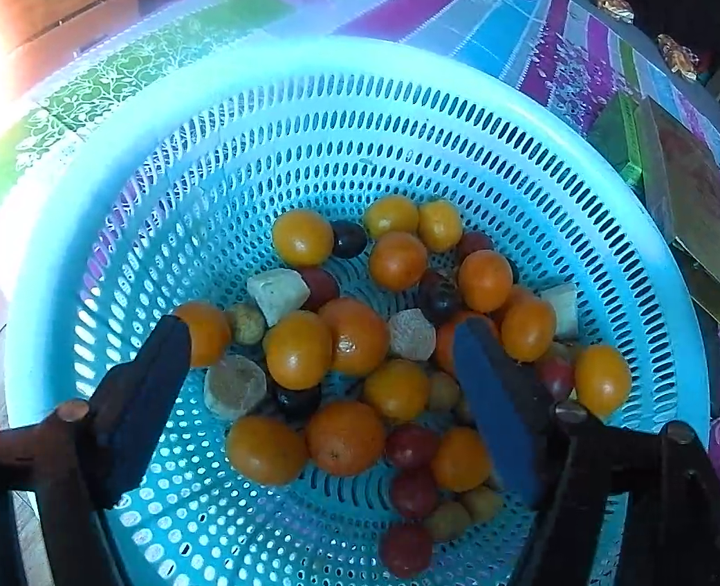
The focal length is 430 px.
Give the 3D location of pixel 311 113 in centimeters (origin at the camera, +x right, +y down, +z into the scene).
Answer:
(-2.8, -10.5, 23.2)

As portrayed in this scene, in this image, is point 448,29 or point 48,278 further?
point 448,29

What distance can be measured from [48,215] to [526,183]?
0.286 metres

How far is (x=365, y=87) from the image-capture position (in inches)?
9.33

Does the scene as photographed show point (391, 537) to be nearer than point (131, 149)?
No

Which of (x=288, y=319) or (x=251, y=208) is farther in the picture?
(x=251, y=208)

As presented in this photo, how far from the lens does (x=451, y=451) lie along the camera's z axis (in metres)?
0.213

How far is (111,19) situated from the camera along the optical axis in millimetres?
751

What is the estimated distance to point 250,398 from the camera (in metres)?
0.199

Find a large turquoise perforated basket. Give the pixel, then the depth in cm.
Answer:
[198, 140], 18.3 cm

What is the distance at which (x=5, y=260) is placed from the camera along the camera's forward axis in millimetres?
212

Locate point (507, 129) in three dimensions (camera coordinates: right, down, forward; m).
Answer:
(0.104, -0.108, 0.263)

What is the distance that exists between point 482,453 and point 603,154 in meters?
0.367

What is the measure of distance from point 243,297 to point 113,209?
0.365ft

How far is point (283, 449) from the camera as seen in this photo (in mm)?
188

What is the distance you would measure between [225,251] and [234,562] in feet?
0.570

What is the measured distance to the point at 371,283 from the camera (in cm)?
27.0

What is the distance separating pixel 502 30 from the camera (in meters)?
0.522
